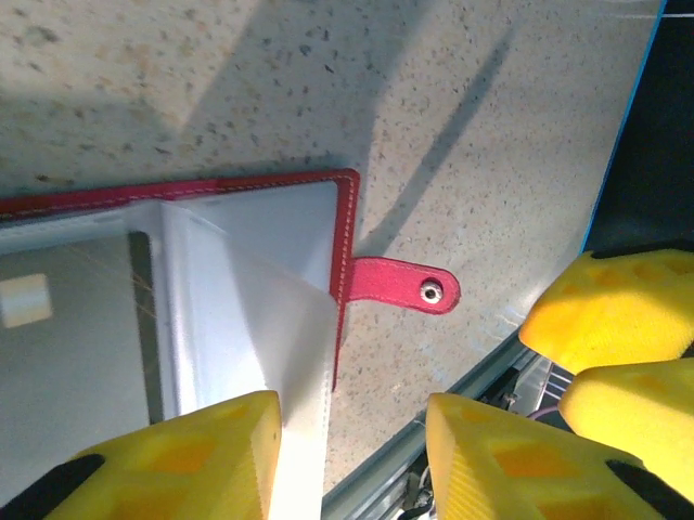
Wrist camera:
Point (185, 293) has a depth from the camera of 11.8 cm.
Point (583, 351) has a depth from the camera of 13.2 cm.
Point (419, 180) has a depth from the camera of 20.5 cm.
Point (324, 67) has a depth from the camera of 14.0 cm.
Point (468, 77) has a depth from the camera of 20.8 cm.
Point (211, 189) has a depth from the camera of 12.0 cm.
